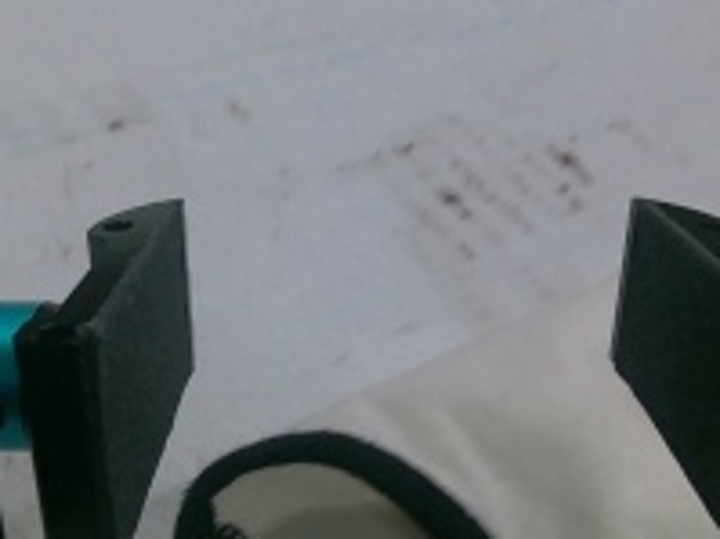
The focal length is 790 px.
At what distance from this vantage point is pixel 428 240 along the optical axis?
19.4 cm

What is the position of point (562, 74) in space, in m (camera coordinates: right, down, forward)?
(0.067, -0.065, 0.260)

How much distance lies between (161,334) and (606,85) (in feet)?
0.694

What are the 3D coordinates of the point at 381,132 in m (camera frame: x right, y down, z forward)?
(0.006, -0.038, 0.215)

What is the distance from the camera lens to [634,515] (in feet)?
0.524

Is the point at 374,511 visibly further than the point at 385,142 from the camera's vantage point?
No

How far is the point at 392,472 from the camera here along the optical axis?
0.149 meters

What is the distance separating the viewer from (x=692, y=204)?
233mm

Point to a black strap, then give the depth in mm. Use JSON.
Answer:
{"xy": [320, 450], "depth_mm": 148}

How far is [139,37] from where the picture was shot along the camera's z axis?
0.699 feet

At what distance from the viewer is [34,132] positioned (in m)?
0.181

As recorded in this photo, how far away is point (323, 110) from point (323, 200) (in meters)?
0.035

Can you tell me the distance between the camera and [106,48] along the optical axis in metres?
0.206

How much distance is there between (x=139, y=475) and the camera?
85 millimetres

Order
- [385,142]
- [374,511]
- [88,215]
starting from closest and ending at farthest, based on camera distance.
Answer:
1. [374,511]
2. [88,215]
3. [385,142]

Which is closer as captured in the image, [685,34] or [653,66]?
[653,66]

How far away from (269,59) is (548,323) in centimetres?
10.7

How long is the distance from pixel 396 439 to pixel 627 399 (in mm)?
58
